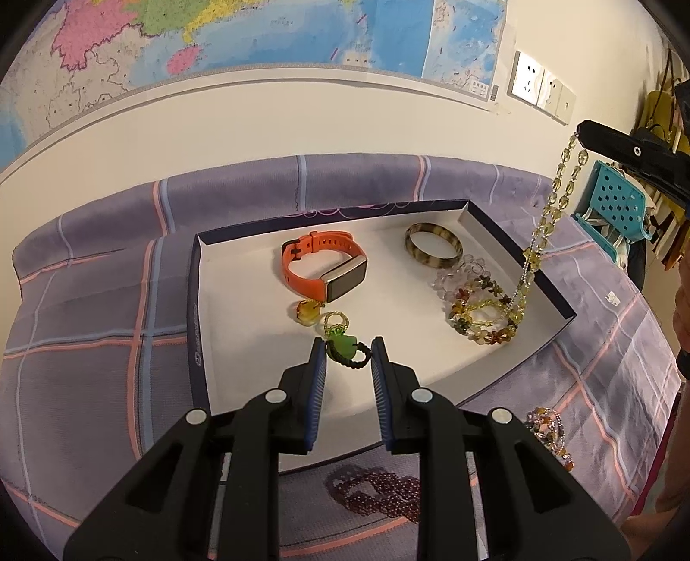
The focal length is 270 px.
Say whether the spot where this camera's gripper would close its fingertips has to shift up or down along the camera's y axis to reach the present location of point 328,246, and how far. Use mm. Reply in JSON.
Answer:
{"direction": "up", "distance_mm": 64}

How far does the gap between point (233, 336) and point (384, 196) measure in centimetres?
26.1

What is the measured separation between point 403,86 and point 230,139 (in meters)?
0.21

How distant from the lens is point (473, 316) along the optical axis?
0.662ft

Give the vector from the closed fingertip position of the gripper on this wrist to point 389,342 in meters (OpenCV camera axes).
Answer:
(0.030, 0.009, 0.050)

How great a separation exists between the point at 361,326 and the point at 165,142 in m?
0.28

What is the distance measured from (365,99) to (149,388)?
1.144 ft

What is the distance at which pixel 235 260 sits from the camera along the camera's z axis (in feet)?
0.70

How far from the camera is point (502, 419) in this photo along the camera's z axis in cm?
6.2

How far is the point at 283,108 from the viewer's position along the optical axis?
241mm

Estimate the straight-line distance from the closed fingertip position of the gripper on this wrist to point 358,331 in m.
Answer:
0.05

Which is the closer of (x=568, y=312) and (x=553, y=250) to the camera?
(x=568, y=312)

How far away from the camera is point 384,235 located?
25.8 cm

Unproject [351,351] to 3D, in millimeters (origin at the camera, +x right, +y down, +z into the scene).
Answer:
(2, 35, 125)

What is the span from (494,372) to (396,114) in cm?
30.8

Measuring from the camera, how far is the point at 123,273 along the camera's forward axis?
0.600 ft

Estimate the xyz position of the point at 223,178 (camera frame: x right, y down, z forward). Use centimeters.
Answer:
(-13.6, -11.0, 25.4)

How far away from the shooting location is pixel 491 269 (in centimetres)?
25.0

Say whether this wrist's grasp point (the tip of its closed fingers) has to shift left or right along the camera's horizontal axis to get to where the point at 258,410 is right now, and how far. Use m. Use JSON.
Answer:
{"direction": "left", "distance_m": 0.026}

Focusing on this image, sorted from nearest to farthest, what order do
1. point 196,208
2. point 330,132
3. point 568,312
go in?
point 568,312 < point 196,208 < point 330,132

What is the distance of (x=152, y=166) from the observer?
0.22 meters

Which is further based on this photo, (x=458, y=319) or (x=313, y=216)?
(x=313, y=216)

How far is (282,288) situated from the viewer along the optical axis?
201mm

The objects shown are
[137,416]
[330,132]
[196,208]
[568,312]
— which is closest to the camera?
[137,416]

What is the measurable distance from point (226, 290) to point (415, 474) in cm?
18.5

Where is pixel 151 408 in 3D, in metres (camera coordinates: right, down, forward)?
(-0.124, 0.082, 0.120)

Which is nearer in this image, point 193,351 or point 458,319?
point 193,351
